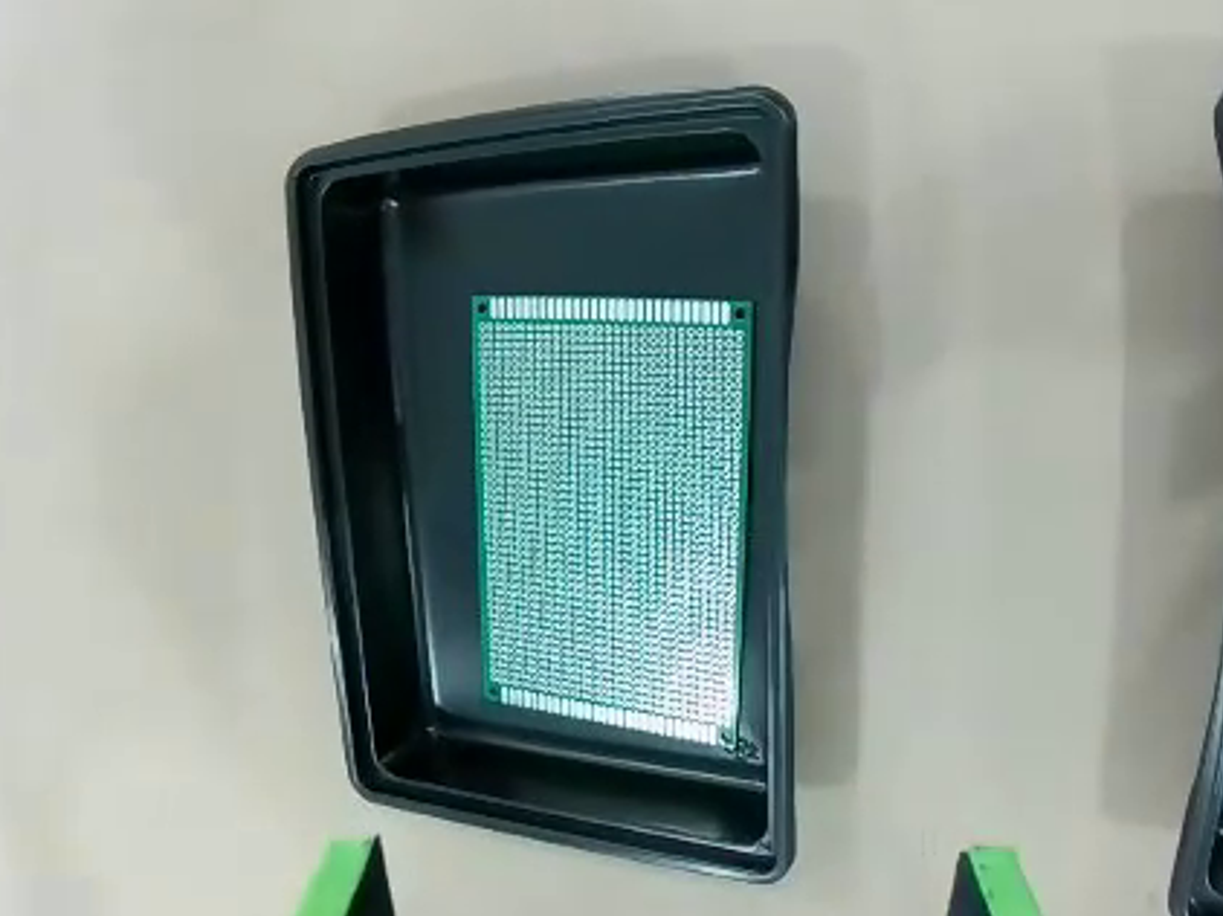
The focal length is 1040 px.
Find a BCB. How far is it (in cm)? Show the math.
Position in the image: (612, 511)
Edges: (603, 722), (614, 299)
Apparent span = √((614 − 603)² + (722 − 299)²) = 423 px
Physical span ≈ 11.9 cm
Distance from the camera = focal length × physical span / apparent span = 1040 × 11.9 / 423 = 29.3 cm
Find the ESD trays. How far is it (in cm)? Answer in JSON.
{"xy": [340, 523], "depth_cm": 28.3}
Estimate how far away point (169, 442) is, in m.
0.338
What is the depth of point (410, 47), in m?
0.265
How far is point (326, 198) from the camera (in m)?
0.257
